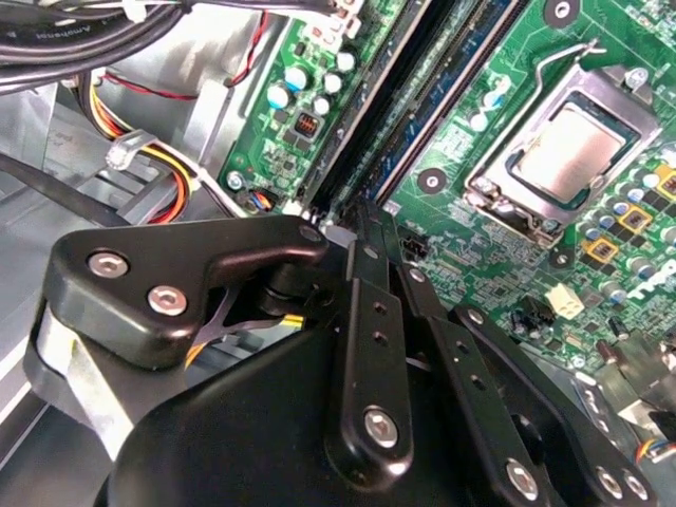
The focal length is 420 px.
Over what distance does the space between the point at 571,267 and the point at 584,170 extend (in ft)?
0.172

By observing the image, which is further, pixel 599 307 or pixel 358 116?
pixel 599 307

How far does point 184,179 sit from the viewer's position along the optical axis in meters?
0.164

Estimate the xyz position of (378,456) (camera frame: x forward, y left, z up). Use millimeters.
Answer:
(61, -6, -30)

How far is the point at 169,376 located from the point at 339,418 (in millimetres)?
32

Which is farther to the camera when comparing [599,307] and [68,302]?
[599,307]

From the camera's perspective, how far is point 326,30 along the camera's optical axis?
0.128 meters

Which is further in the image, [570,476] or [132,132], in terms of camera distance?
[132,132]

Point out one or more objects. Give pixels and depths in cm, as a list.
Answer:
- processor socket [565,138]: 16.1 cm
- narrow point [364,219]: 15.2 cm

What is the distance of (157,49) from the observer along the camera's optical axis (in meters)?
0.172

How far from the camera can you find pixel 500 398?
85 mm

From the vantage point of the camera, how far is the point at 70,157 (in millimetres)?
152

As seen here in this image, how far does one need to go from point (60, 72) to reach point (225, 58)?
0.075 meters

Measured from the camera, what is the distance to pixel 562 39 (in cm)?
14.8

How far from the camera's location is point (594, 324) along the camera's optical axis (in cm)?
21.5

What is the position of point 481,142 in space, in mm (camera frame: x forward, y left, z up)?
(169, -58, 44)

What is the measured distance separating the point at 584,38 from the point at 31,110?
18.7cm

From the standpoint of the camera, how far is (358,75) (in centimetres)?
14.9
